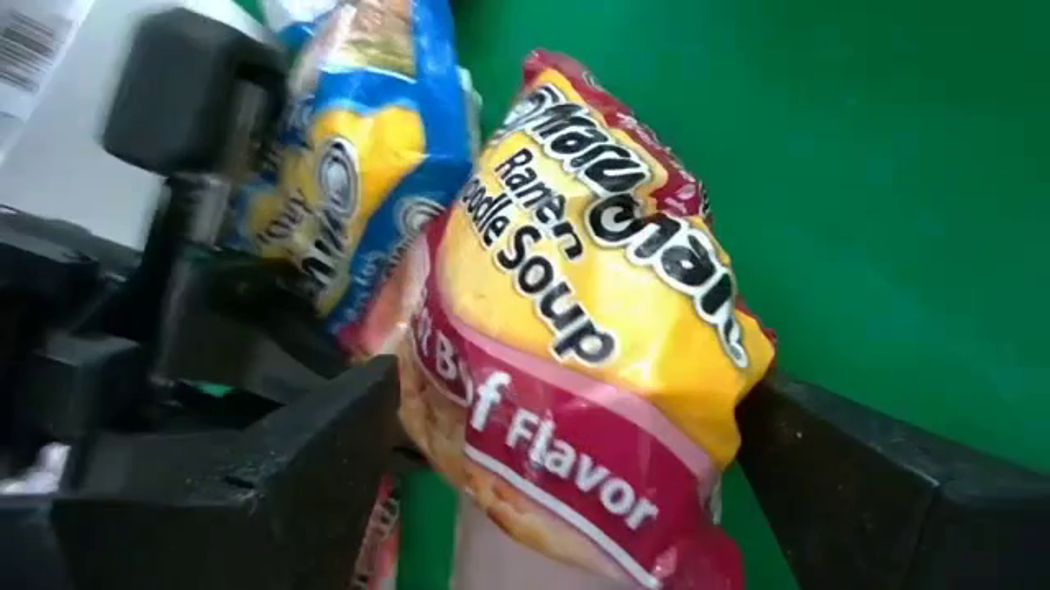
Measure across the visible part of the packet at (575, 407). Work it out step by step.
Real size ≈ 6.6 cm
Endpoints: (497, 524), (708, 213)
Apparent size = √((708 − 497)² + (524 − 213)²) = 376 px
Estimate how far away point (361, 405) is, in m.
0.086
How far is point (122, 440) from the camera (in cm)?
13.5
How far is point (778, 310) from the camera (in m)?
0.126
